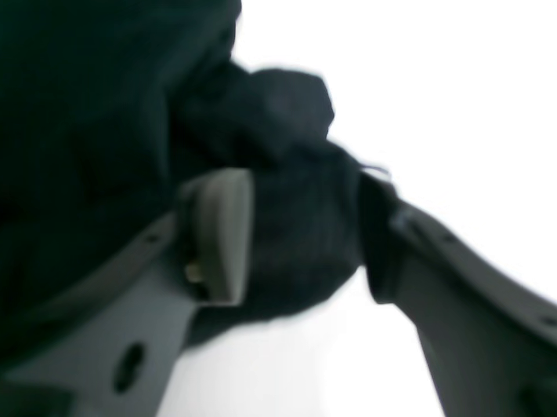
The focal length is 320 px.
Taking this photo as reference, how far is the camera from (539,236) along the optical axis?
28.4cm

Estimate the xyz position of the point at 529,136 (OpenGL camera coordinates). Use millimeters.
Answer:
(264, 76, -315)

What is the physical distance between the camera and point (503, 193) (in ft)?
0.958

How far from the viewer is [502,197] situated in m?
0.291

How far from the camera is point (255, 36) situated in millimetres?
307

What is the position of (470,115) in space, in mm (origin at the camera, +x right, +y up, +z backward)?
(198, 96, -314)

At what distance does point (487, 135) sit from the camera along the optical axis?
0.309 m

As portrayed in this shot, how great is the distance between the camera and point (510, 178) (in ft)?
0.977

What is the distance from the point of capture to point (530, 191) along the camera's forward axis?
297 mm

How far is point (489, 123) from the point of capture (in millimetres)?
313

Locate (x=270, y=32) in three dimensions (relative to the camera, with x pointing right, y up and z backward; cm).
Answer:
(-0.7, 17.2, -31.1)

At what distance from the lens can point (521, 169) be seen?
0.991 ft
